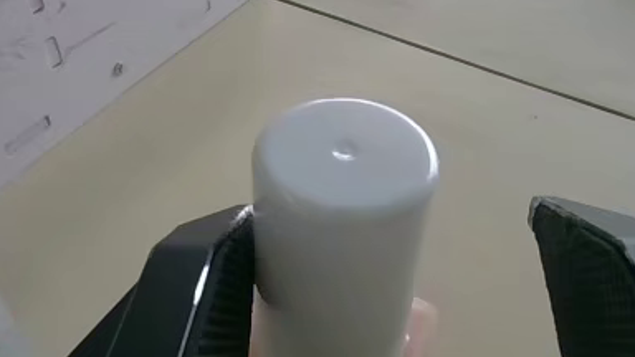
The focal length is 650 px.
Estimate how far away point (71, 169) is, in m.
0.231
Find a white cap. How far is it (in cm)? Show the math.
Pixel: (343, 166)
Edge pixels: (257, 252), (417, 252)
Size in pixels = 417 - 257 = 160 px
Physical size ≈ 2.3 cm
Distance = focal length · physical size / size in pixels = 650 · 2.3 / 160 = 9.3 cm
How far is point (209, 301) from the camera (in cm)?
7.1
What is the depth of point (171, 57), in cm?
28.0
